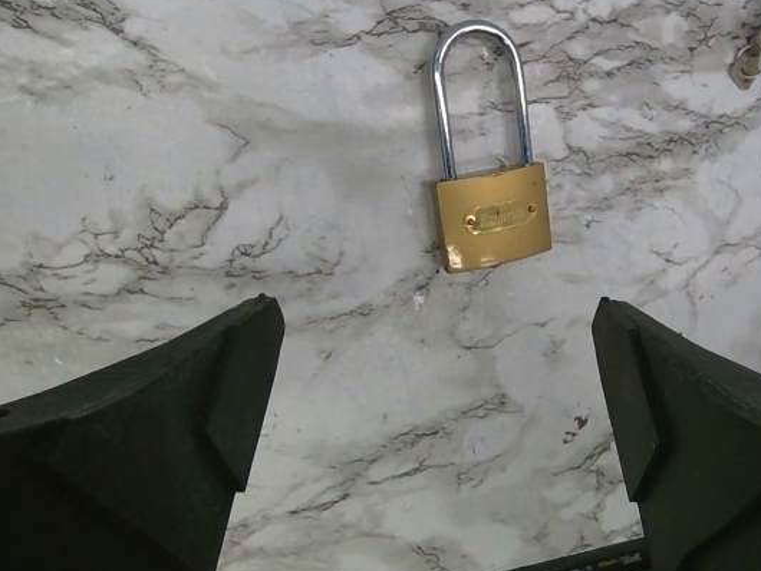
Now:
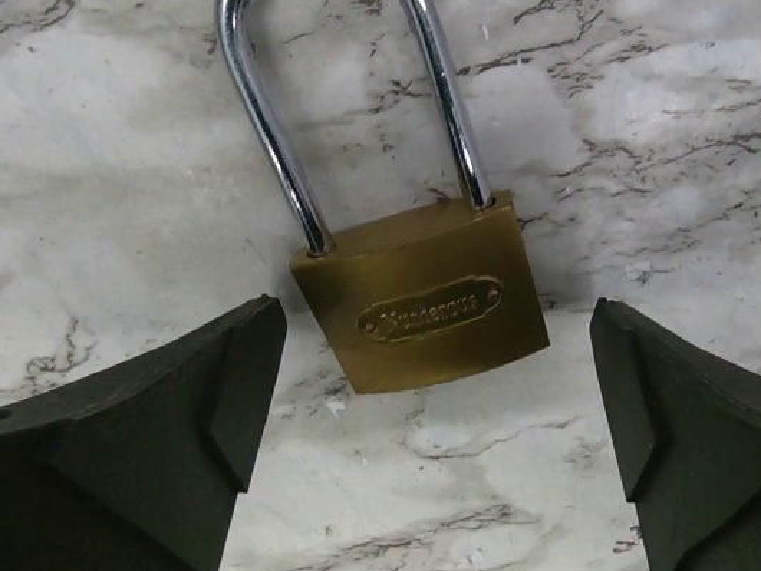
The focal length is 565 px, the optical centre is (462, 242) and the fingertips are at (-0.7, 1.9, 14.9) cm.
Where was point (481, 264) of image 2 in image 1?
[527, 192]
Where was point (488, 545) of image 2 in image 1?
[488, 435]
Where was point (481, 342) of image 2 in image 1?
[521, 239]
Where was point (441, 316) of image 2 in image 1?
[505, 219]
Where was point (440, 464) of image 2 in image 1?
[470, 354]
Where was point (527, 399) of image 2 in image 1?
[527, 302]
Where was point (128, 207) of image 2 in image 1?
[344, 146]
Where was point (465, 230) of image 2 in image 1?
[523, 172]
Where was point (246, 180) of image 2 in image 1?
[411, 140]
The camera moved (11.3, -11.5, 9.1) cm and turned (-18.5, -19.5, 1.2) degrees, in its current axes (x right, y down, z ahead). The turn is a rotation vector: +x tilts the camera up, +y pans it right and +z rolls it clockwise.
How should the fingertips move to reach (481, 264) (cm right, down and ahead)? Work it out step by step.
Match in image 1: (527, 192)
Lens distortion: small
Without the rotation = (527, 192) rotated by (18.5, 19.5, -1.2) degrees = (754, -28)
Shift in y = -28 - 264 = -292 px
Pixels from centre = -28 - 242 = -270 px
Depth = (focal length * move down - pixels from centre * move ahead) / shift = (565 * (-11.5) - (-270) * 9.1) / (-292) = (-6497.5 - (-2457)) / (-292) = -4040.5 / (-292) = 13.8 cm
Right of the camera = (x - centre x) * depth / focal length = (481 - 462) * 13.8 / 565 = 0.5 cm
Down from the camera = (y - centre y) * depth / focal length = (264 - 242) * 13.8 / 565 = 0.5 cm
Offset = (right, down, depth) - fingertips = (0.5, 0.5, 13.8) - (-0.7, 1.9, 14.9) = (1.2, -1.4, -1.1) cm
Between the fingers? maybe
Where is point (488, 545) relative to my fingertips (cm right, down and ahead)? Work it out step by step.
Match in image 1: (488, 435)
Lens distortion: small
Without the rotation = (488, 435) rotated by (18.5, 19.5, -1.2) degrees = (688, 248)
Shift in y = 248 - 545 = -297 px
Pixels from centre = 248 - 242 = 6 px
Depth = (focal length * move down - pixels from centre * move ahead) / shift = (565 * (-11.5) - 6 * 9.1) / (-297) = (-6497.5 - 54.6) / (-297) = -6552.1 / (-297) = 22.1 cm
Right of the camera = (x - centre x) * depth / focal length = (488 - 462) * 22.1 / 565 = 1.0 cm
Down from the camera = (y - centre y) * depth / focal length = (545 - 242) * 22.1 / 565 = 11.9 cm
Offset = (right, down, depth) - fingertips = (1.0, 11.9, 22.1) - (-0.7, 1.9, 14.9) = (1.7, 10.0, 7.2) cm
Between the fingers? no
